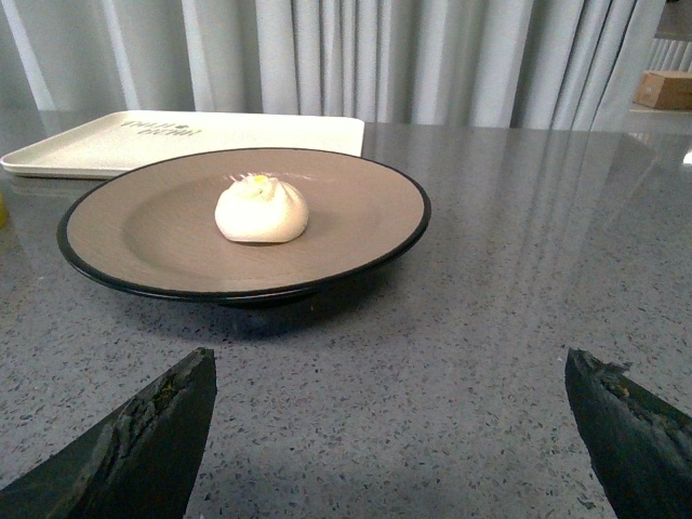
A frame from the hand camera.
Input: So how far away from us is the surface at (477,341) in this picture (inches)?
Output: 9.2 in
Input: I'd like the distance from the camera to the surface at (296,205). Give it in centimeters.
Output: 27.1 cm
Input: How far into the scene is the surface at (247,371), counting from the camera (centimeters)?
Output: 21.1 cm
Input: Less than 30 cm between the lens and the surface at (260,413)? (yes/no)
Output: yes
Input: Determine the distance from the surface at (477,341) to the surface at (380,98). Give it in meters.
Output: 0.539 m
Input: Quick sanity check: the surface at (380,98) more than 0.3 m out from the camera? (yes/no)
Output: yes
